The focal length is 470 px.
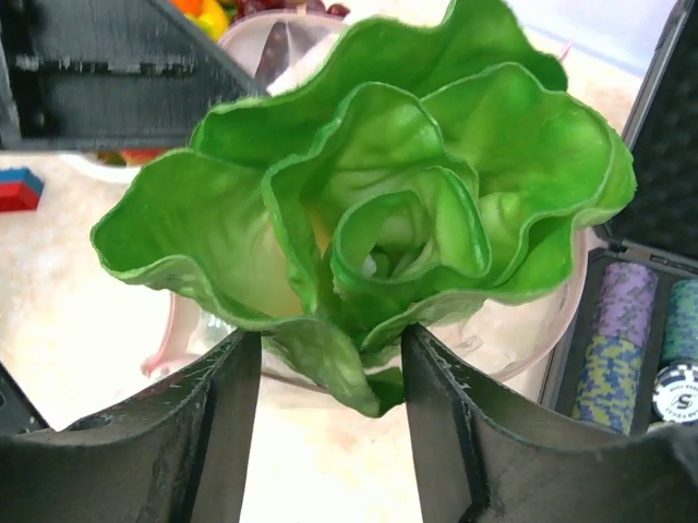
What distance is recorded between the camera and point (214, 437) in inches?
3.47

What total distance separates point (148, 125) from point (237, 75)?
0.03 metres

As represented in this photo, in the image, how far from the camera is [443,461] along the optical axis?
0.09m

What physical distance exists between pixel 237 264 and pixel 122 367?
0.38 m

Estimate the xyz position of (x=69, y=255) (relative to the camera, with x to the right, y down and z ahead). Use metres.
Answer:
(-0.303, -0.006, 0.504)

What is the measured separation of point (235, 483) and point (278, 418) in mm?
316

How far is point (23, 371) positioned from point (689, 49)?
64.8 centimetres

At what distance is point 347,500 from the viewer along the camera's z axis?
37.5cm

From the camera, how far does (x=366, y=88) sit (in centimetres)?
11.4

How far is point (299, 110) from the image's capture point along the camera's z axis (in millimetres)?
121

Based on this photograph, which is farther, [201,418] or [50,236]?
[50,236]

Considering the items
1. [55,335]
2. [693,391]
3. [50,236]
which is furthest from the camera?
[50,236]

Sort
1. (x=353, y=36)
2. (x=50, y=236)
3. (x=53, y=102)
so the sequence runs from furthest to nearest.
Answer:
(x=50, y=236), (x=53, y=102), (x=353, y=36)

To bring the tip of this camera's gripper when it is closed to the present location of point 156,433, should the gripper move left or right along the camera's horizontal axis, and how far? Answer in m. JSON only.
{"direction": "left", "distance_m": 0.021}

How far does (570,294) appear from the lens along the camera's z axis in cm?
40.1

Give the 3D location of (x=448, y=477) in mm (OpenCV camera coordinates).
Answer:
(18, 39, 84)

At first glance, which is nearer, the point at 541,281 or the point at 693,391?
the point at 541,281

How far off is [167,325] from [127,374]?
58 millimetres

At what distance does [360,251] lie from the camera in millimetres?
126

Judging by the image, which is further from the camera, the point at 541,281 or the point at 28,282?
the point at 28,282

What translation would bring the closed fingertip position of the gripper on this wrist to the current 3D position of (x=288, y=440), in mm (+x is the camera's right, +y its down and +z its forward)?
(-46, 132, 251)

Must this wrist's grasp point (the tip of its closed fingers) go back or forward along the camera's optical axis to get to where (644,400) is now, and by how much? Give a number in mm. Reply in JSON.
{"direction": "forward", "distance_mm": 193}

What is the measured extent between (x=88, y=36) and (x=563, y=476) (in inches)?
6.10

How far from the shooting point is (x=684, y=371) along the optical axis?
0.34m

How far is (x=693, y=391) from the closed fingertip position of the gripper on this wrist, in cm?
32.2

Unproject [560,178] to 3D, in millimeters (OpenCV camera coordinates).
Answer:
(54, -21, 122)

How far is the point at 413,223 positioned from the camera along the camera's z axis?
0.13 meters
